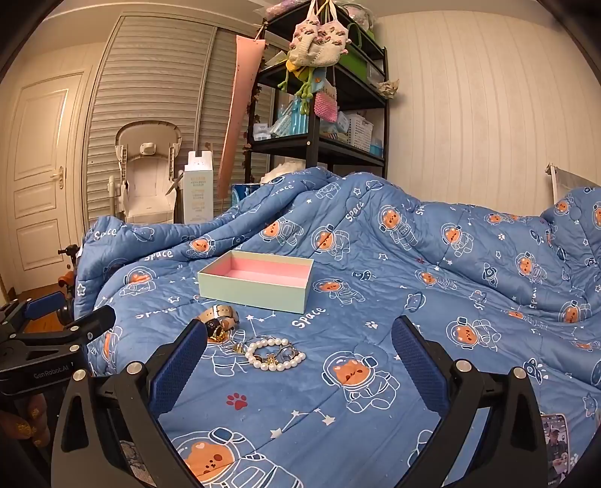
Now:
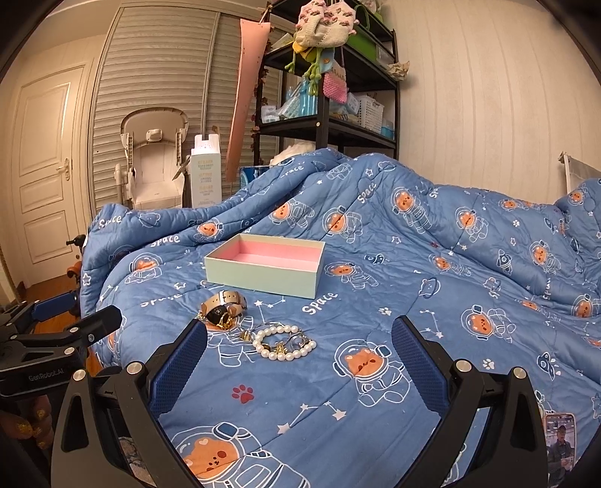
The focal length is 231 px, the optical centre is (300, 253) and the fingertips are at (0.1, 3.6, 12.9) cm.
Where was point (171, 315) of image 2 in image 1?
[166, 328]
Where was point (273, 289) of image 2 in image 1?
[264, 304]
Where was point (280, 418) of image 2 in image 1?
[272, 423]
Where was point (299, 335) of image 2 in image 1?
[289, 348]
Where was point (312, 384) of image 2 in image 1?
[302, 393]
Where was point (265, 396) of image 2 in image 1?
[258, 403]
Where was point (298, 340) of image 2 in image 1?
[289, 352]
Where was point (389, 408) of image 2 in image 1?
[376, 414]
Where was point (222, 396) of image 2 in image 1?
[217, 404]
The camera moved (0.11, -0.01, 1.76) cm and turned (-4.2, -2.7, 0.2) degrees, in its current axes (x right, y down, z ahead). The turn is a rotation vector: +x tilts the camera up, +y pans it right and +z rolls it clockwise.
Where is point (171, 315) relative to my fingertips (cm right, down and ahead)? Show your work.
Same point in image 1: (166, 328)
Lens distortion: too large to triangulate
Depth: about 28.7 cm
Right of the camera: about -18.6 cm
Down from the camera: about 9.0 cm
Offset = (right, down, depth) - fingertips = (-18.6, 9.0, 28.7) - (0.1, 3.6, 12.9) = (-18.7, 5.4, 15.8) cm
Between the fingers? no
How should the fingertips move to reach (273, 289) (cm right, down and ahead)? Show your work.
Same point in image 1: (264, 304)
Lens distortion: small
Without the rotation = (264, 304) rotated by (4.2, 2.7, -0.2) degrees = (276, 286)
Shift in x = 276 - 273 = 3 px, too small to triangulate
Depth: about 37.3 cm
Right of the camera = (x - centre x) * depth / focal length = (273 - 300) * 37.3 / 231 = -4.4 cm
Down from the camera = (y - centre y) * depth / focal length = (289 - 253) * 37.3 / 231 = 5.8 cm
Offset = (right, down, depth) - fingertips = (-4.4, 5.8, 37.3) - (0.1, 3.6, 12.9) = (-4.5, 2.2, 24.4) cm
Between the fingers? no
